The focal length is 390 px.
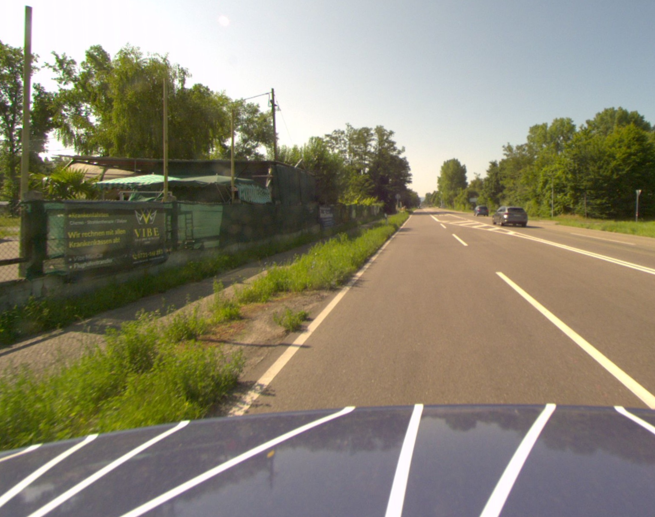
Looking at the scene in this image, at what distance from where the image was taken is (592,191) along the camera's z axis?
34364 millimetres

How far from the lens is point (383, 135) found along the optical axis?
243 ft

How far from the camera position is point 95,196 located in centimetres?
993

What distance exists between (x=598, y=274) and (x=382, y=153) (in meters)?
68.5

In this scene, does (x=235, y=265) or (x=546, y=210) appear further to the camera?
(x=546, y=210)

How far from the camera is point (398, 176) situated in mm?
75217

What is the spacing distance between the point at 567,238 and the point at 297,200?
12977 millimetres

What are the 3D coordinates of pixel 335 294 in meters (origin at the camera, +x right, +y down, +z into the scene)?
(0.23, 0.66, 7.56)

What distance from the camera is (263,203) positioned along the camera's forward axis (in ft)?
51.5

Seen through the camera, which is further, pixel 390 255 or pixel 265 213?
pixel 265 213

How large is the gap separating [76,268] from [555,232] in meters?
20.8

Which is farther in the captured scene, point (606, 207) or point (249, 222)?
point (606, 207)

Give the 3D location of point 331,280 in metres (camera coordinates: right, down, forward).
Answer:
(0.16, 0.42, 7.90)

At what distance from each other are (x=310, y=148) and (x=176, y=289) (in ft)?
61.5

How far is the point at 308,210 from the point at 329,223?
14.8 ft

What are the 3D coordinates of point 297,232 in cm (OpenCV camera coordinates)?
(-121, -128, 1898)

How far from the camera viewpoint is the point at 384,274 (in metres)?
9.60

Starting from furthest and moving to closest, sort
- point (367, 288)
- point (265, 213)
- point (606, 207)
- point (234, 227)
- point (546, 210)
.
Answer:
point (546, 210), point (606, 207), point (265, 213), point (234, 227), point (367, 288)

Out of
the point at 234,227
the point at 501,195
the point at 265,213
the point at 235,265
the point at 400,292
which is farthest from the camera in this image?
the point at 501,195

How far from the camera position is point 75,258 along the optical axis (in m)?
7.78

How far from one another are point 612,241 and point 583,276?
988 cm

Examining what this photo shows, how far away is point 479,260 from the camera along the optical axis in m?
10.9

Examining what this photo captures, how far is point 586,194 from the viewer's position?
1335 inches
